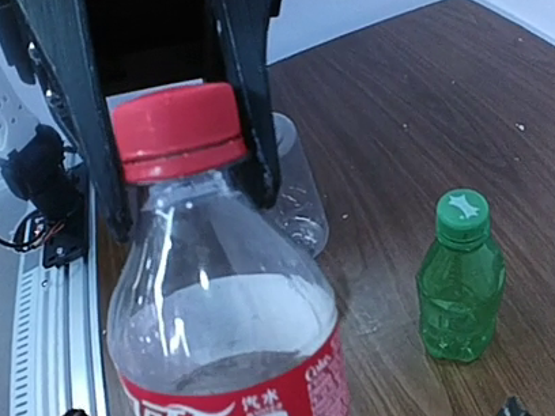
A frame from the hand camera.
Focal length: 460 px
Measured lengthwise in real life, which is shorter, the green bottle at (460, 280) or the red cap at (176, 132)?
red cap
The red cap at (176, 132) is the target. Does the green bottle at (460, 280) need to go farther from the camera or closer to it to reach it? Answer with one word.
closer
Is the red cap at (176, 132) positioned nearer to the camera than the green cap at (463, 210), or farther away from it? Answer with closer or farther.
closer
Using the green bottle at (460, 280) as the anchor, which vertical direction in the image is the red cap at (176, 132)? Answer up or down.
up
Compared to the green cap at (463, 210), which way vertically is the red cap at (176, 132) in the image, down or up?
up
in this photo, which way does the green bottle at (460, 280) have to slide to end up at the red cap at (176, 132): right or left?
left
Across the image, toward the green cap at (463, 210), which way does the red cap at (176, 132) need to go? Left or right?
right
